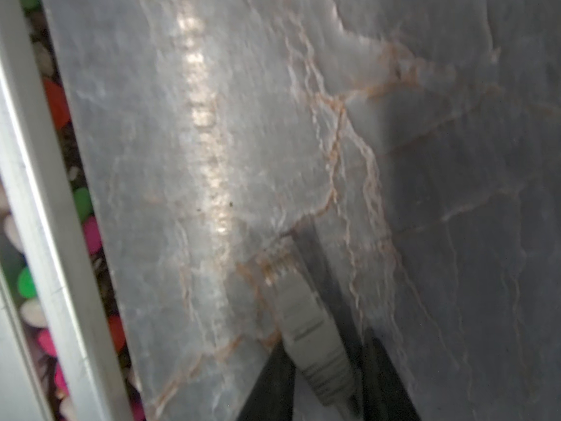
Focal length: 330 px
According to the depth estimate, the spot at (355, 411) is 0.107 meters from the camera.
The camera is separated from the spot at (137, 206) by 0.094 meters.
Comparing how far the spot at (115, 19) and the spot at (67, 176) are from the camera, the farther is the spot at (67, 176).
